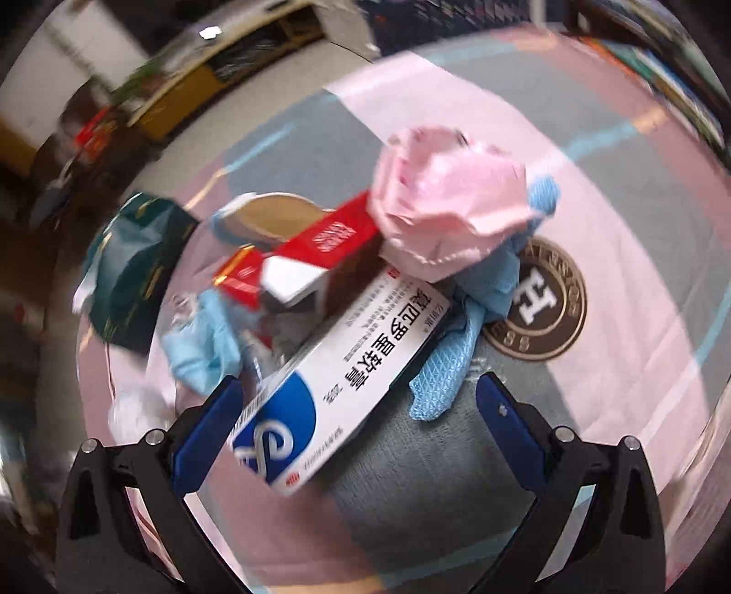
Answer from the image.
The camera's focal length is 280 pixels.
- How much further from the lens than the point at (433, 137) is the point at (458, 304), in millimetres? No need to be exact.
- It's 32 mm deeper.
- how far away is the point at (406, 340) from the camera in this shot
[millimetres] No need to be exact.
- Its depth is about 133 mm.
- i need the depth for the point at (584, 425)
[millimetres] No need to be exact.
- The camera is 116 mm from the point at (584, 425).
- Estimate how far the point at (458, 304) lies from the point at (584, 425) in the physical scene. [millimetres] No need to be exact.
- I'd say 114 mm.
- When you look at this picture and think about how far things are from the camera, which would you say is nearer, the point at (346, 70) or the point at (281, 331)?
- The point at (281, 331) is the nearer one.
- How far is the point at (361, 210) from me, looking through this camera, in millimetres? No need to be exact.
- 126 mm.
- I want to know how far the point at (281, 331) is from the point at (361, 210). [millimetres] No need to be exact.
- Around 70 mm, point to point.
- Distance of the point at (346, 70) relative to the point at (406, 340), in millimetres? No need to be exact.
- Estimated: 1583 mm.
